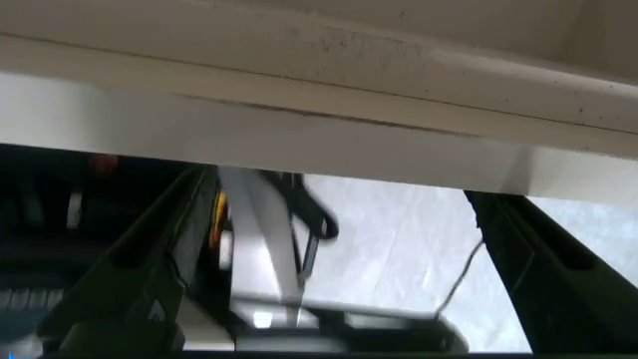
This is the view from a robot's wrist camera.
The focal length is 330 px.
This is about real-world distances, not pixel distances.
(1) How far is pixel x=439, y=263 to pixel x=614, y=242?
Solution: Just about 56.8 centimetres.
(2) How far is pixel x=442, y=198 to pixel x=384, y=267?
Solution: Just about 24.3 centimetres.
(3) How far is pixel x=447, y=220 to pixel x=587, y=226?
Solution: Just about 45.4 centimetres.
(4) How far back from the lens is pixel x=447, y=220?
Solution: Somewhere near 84.2 centimetres.
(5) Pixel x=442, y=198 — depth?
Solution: Its depth is about 81.2 centimetres.
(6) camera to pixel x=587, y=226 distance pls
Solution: Its depth is about 93.1 centimetres.
